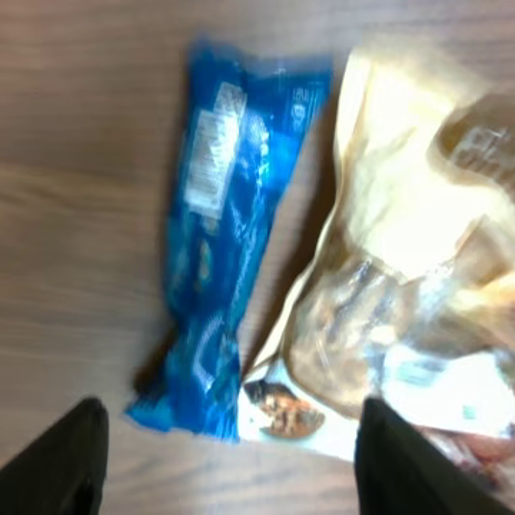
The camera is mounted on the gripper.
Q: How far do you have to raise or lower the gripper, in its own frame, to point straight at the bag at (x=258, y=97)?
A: Up by 5.0 cm.
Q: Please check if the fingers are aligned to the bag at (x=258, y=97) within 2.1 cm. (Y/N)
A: N.
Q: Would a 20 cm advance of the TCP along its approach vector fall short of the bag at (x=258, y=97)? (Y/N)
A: N.
